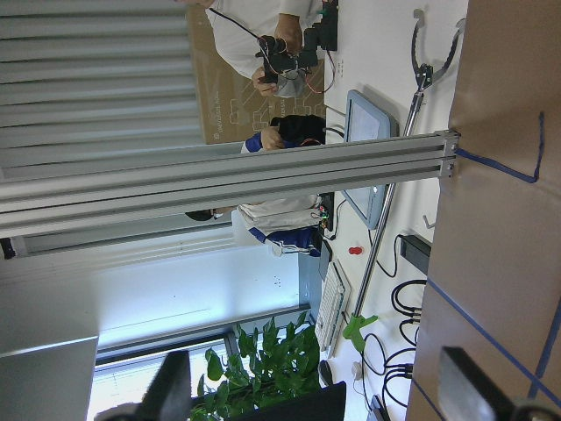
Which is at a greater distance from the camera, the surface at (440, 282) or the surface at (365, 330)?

The surface at (365, 330).

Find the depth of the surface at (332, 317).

Around 1.366 meters.

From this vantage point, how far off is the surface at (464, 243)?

Around 0.614 meters.

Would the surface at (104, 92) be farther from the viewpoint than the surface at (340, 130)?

Yes.

